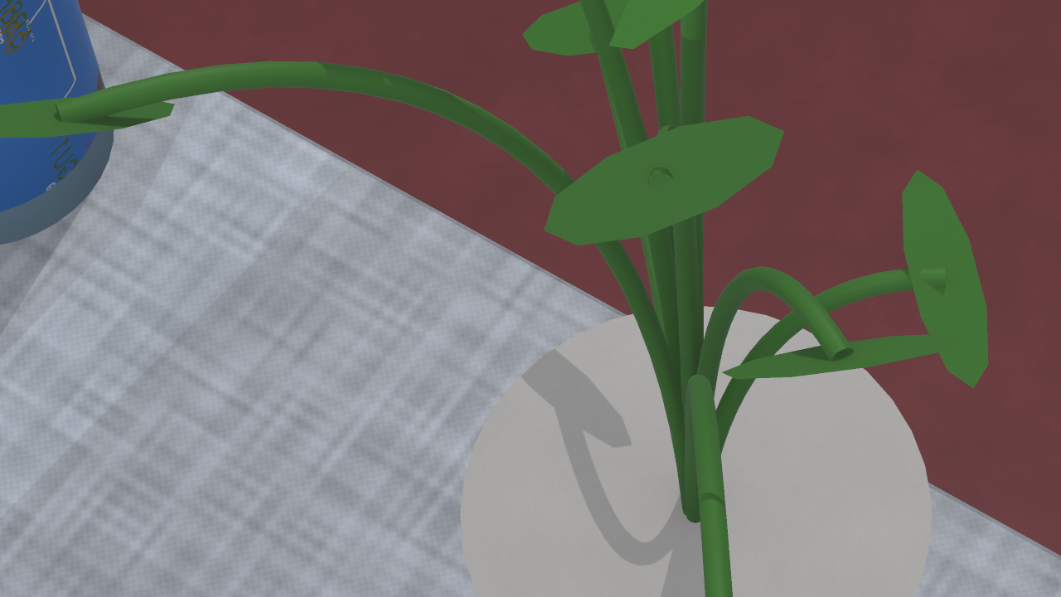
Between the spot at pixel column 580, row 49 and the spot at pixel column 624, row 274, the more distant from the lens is the spot at pixel column 580, row 49.
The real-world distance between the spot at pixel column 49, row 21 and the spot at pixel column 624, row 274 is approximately 24.5 centimeters.
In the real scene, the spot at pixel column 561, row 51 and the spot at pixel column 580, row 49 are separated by 0.5 centimeters, point to point.
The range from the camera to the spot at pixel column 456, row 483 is 71.3 centimeters.
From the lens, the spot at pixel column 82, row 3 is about 194.6 centimeters away.
